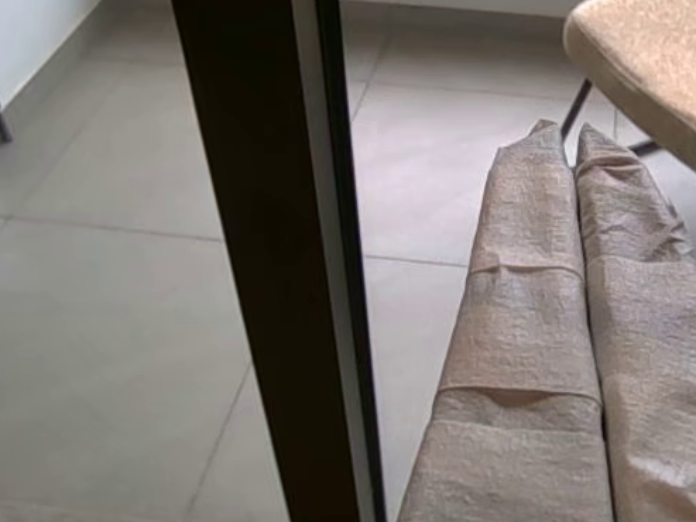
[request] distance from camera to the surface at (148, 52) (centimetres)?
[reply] 213.7
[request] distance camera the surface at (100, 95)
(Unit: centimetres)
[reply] 204.2
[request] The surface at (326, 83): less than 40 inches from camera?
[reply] yes
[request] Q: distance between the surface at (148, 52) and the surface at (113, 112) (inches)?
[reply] 8.4
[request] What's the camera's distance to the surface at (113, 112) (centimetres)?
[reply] 200.0
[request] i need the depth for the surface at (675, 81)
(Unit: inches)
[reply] 52.7
